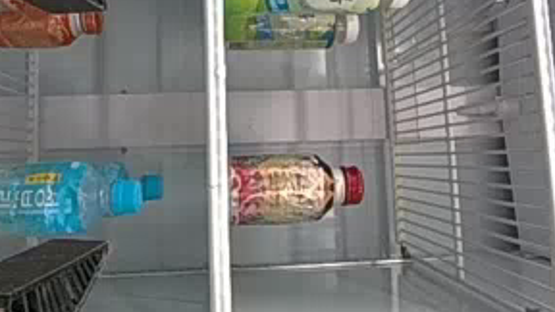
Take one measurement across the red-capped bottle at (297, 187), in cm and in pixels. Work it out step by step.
True size ≈ 6.0 cm
Opposite edges: (297, 156), (297, 222)
Size in pixels = 222 - 156 = 66 px
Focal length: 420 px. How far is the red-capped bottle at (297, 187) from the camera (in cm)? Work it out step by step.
Distance from the camera = focal length · true size / size in pixels = 420 · 6.0 / 66 = 38.2 cm
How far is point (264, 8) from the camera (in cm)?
37.3
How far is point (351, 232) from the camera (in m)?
0.68
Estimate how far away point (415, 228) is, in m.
0.66
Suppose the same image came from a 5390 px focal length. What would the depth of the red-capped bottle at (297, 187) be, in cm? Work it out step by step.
Distance from the camera = focal length · true size / size in pixels = 5390 · 6.0 / 66 = 490.0 cm
